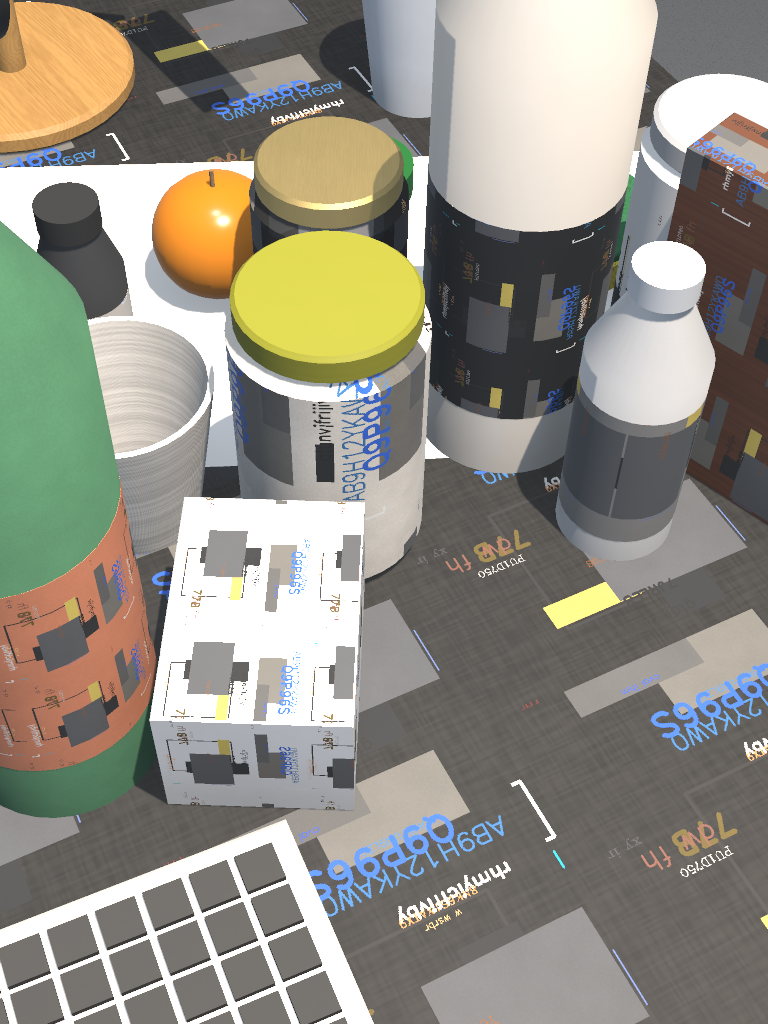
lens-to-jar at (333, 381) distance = 557 mm
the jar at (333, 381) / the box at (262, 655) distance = 112 mm
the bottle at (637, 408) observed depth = 594 mm
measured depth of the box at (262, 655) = 555 mm
